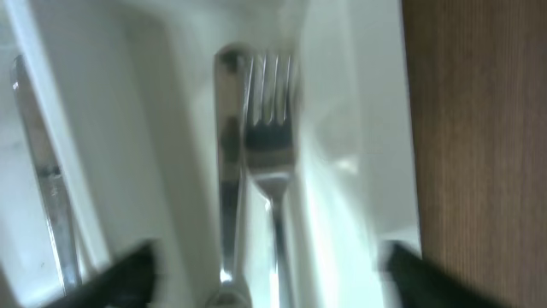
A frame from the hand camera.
### how much distance between gripper fingers and the fork located at (268, 145)
Reply in plain English.
Measured at the fingertips, my distance to the fork located at (268, 145) is 6.3 centimetres.

### Report the distance the metal utensil located at (232, 58) lies ahead of the fingertips along the gripper's heading. Reply in plain English.
Looking down the gripper's axis, the fingertips are behind the metal utensil located at (232, 58) by 7.1 centimetres.

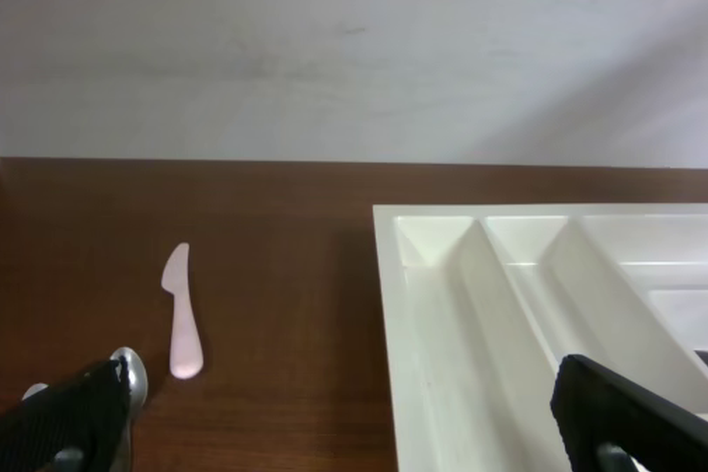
### how much distance between gripper fingers and the pale plastic utensil located at (188, 360)
Reply in plain English.
Measured at the fingertips, my distance to the pale plastic utensil located at (188, 360) is 24.4 centimetres.

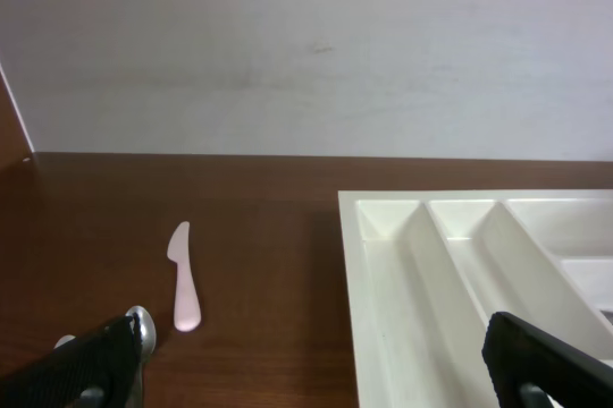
### how much distance between gripper fingers and the pale plastic utensil located at (189, 316)
Reply in plain English.
Measured at the fingertips, my distance to the pale plastic utensil located at (189, 316) is 24.4 centimetres.

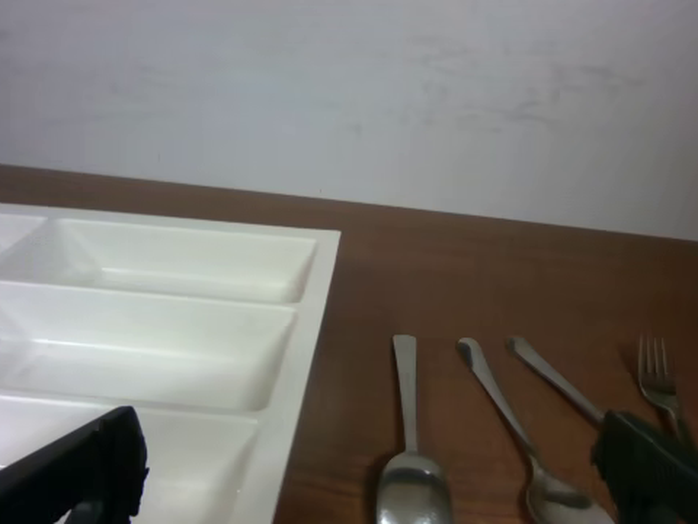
### how much distance between gripper fingers and the spoon located at (413, 497)
Reply in plain English.
Measured at the fingertips, my distance to the spoon located at (413, 497) is 19.4 centimetres.

